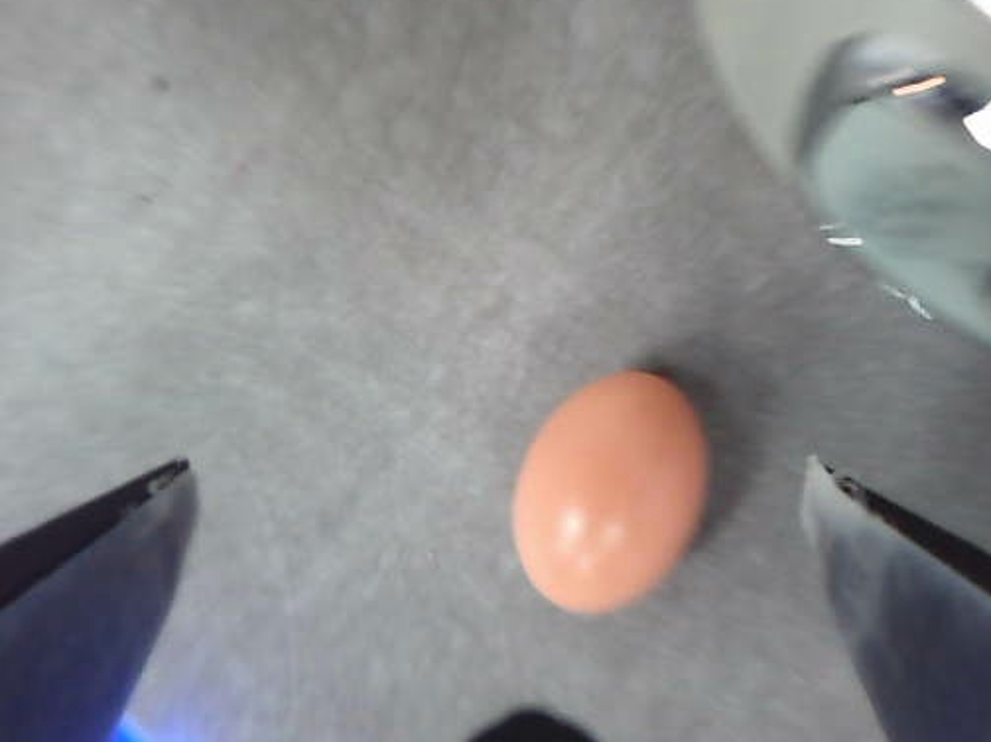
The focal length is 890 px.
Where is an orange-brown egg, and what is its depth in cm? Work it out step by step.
Pixel: (613, 493)
Edge pixels: (611, 374), (611, 611)
Size in the image = 611 - 374 = 237 px
True size ≈ 5.6 cm
Depth = focal length · true size / size in the image = 890 · 5.6 / 237 = 21.0 cm
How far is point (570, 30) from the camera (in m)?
0.27
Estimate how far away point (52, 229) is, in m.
0.29
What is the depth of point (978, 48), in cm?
11.7
